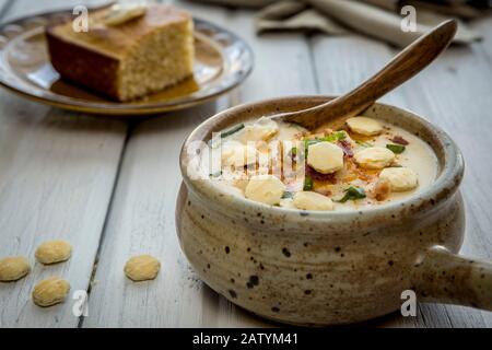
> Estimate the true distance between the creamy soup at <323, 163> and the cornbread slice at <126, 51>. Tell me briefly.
251 millimetres or so.
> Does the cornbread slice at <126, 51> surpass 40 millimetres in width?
Yes
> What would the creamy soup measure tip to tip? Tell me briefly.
107 millimetres or so.
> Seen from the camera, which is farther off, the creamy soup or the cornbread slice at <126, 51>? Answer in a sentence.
The more distant is the cornbread slice.
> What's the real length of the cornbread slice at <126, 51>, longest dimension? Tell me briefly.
Roughly 94 millimetres.
